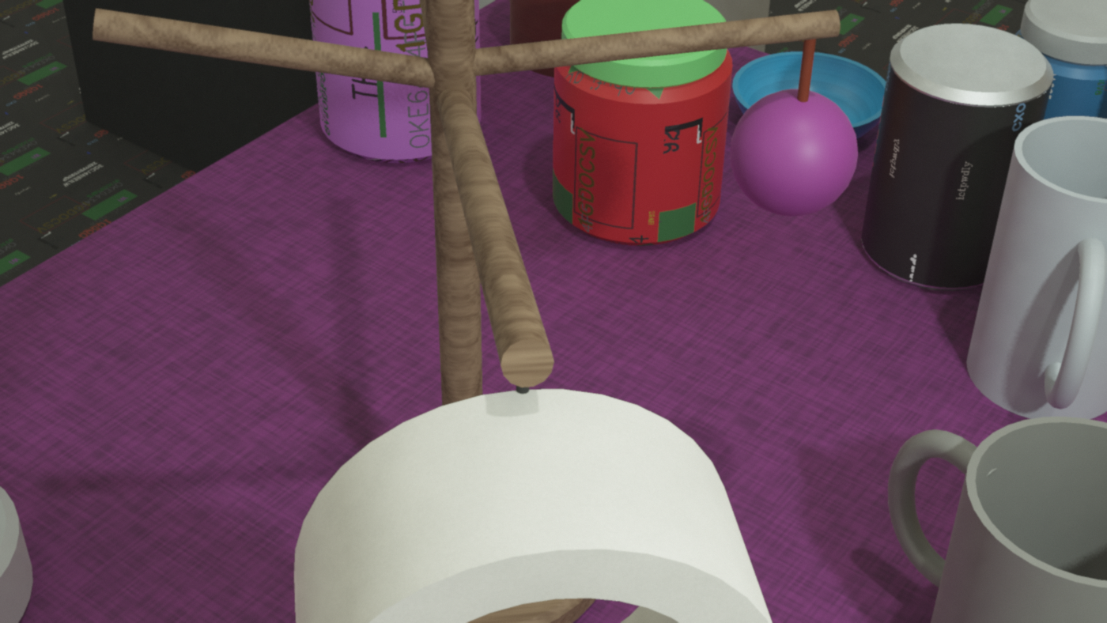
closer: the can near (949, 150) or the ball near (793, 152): The ball
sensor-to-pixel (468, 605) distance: 30.7 cm
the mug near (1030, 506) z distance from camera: 56.4 cm
